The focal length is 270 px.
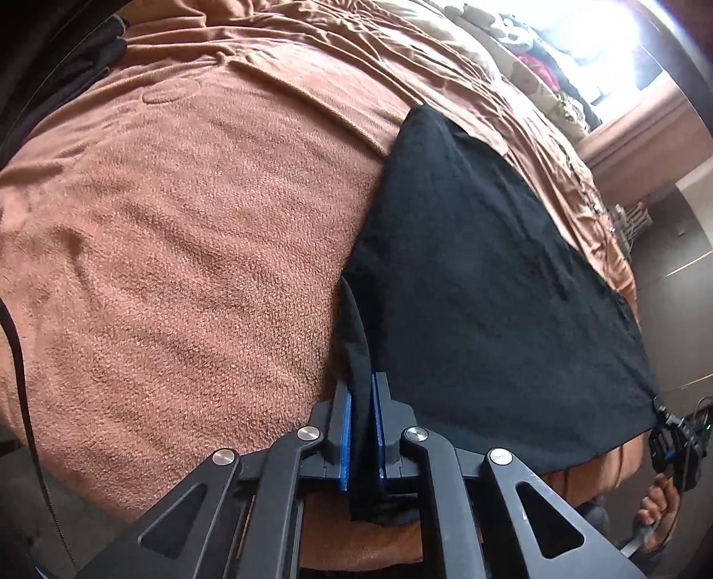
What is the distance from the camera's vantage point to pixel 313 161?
16.4 centimetres

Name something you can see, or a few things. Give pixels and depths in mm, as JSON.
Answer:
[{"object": "black soft-fabric pants", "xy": [490, 290], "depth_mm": 172}, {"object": "brown fleecy bed blanket", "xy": [178, 245], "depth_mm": 110}]

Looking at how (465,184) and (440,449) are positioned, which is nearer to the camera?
(440,449)

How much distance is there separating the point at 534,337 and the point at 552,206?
1.175 ft

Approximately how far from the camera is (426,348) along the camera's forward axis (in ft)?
0.46

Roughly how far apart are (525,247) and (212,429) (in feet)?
0.83

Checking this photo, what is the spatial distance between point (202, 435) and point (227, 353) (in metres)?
0.04

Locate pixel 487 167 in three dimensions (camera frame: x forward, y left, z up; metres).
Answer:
(0.211, -0.121, 0.132)

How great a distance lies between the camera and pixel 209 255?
0.375 feet

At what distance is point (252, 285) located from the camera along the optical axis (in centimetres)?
11.9

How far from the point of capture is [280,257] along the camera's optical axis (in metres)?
0.13

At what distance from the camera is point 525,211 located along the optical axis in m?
0.22

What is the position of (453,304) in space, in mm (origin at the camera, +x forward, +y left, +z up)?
(154, -56, 2)

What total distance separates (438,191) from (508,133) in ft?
1.33

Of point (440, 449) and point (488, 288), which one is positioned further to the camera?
point (488, 288)

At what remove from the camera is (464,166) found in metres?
0.20

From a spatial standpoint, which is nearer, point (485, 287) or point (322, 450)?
point (322, 450)

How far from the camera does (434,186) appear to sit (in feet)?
0.57
